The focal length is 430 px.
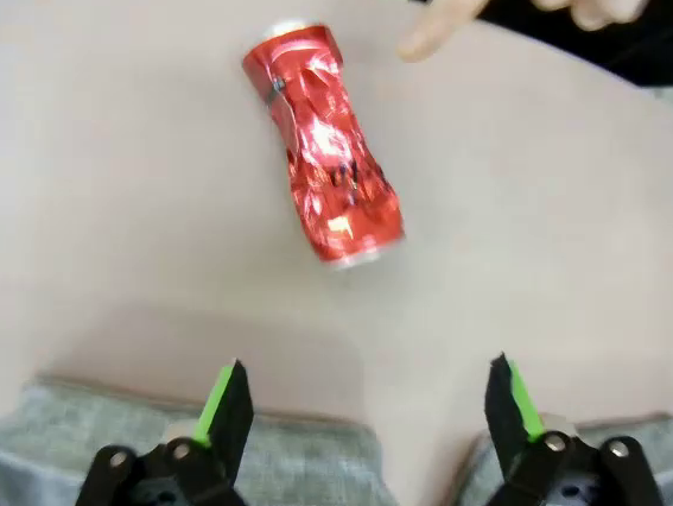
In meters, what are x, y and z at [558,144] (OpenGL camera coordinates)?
(0.154, 0.076, -0.265)

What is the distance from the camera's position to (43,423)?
0.21 meters

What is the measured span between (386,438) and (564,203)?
0.21m

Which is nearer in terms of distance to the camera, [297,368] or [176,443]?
[176,443]

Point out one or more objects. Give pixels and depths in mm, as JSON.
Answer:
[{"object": "red soda can", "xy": [325, 190], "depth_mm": 214}]

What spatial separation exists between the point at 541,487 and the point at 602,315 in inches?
10.81

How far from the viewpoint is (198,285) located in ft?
0.85

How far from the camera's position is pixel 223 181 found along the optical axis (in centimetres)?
25.0

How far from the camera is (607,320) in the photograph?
0.968ft

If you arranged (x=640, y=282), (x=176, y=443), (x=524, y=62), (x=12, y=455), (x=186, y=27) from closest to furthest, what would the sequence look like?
(x=176, y=443), (x=12, y=455), (x=186, y=27), (x=524, y=62), (x=640, y=282)

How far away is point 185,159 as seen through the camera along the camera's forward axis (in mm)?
245

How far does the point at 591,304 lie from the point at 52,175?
397mm

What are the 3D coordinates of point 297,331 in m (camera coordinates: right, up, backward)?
(-0.025, -0.050, -0.271)

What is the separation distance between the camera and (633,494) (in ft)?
0.22

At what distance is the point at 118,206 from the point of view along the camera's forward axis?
0.805 ft

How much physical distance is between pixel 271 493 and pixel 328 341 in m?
0.10

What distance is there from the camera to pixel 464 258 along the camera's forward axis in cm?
27.3

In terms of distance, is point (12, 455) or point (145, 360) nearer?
point (12, 455)
